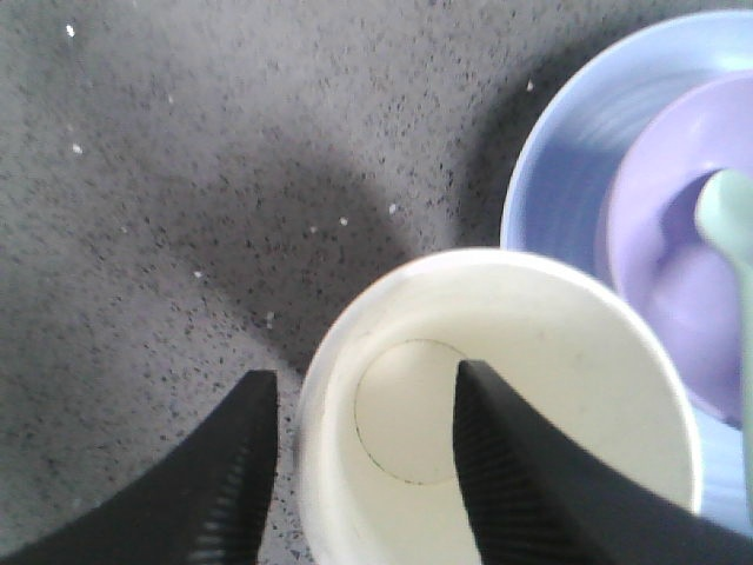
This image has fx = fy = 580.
**Question:** How much further along its pointing direction must the tool tip go to reach the level of the spoon at (725, 200)? (Unit: mm) Number only.
**Answer:** 135

**Question:** From the fingertips, how would one move along the gripper's axes to arrive at the bowl at (579, 141)? (Unit: mm)
**Answer:** 93 to the right; 25 up; 148 forward

**Question:** Looking down from my wrist, is the spoon at (725, 200) off to my left? True or false?
**Answer:** False.

